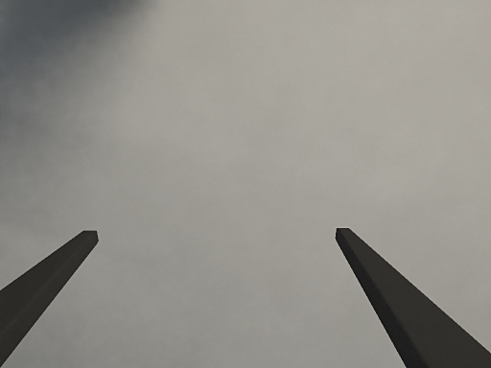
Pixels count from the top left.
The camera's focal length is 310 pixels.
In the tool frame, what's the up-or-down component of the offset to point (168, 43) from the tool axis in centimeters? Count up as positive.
8.7
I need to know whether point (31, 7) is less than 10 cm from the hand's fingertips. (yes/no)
no
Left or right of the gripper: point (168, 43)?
left
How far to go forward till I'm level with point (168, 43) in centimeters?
9.4
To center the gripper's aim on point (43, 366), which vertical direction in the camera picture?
down
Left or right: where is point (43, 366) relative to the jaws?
left
